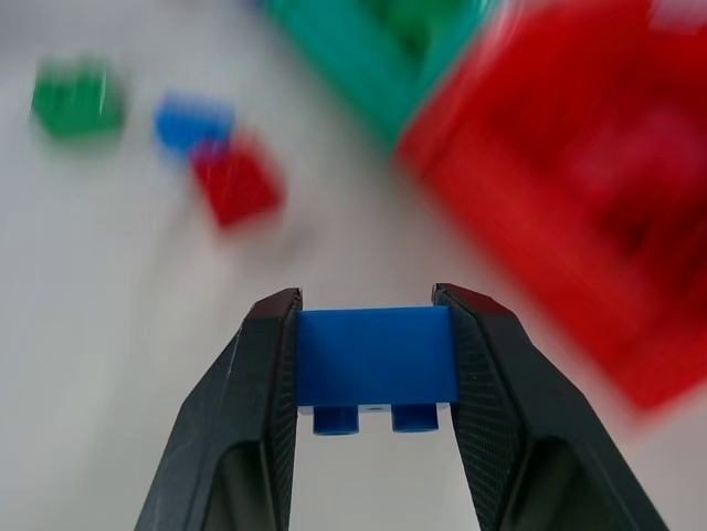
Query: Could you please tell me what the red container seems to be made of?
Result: It seems to be made of plastic.
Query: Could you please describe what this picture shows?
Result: A dark two-fingered gripper holds a blue toy brick above a pale surface, with a few other colourful bricks and a red and a green bin blurred in the background.
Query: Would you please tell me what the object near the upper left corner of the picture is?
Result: It is a green toy building block.
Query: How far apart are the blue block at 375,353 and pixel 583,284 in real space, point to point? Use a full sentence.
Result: The blue block at 375,353 and pixel 583,284 are 7.8 centimeters apart.
